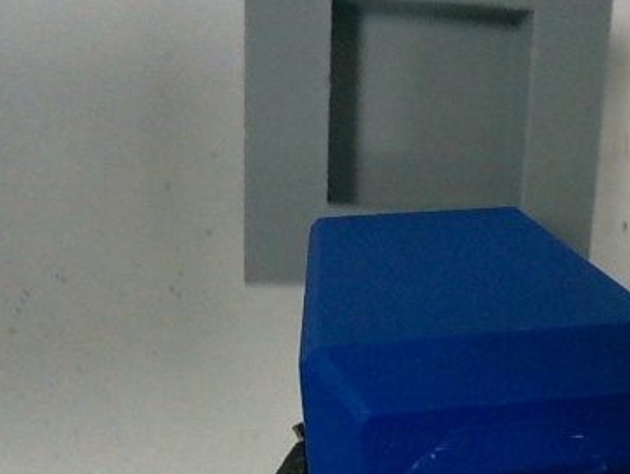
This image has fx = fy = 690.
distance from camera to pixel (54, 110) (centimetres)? 24.7 centimetres.
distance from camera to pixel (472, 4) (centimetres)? 16.9 centimetres.
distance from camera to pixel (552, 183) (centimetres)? 17.6 centimetres.
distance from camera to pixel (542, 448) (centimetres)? 7.2 centimetres.
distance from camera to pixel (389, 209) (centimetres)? 18.1 centimetres.
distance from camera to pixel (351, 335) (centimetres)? 7.9 centimetres.
